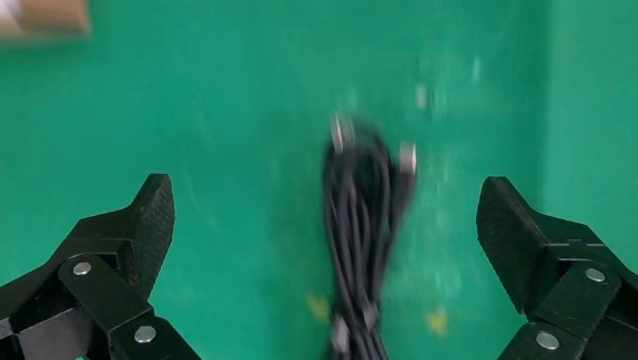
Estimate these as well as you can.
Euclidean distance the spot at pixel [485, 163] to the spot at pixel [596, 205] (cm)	5.0
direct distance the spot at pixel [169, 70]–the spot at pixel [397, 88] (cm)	11.8
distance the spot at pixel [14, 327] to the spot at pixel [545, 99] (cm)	20.4
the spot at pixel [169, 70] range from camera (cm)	24.7
